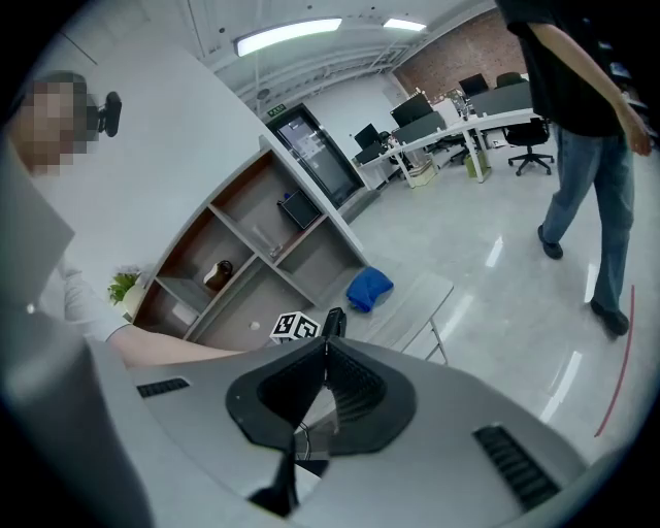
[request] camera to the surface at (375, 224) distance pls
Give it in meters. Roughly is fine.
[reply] I'd say 2.54 m.
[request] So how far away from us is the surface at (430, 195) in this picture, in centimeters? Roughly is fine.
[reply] I'd say 204 cm.
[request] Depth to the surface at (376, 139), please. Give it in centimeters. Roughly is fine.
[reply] The depth is 232 cm.
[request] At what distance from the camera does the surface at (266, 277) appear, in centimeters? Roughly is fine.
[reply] It's about 63 cm away.
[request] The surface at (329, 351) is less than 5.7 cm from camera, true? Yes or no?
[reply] No.
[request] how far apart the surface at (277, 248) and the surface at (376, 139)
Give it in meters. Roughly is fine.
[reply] Somewhere around 2.96 m.
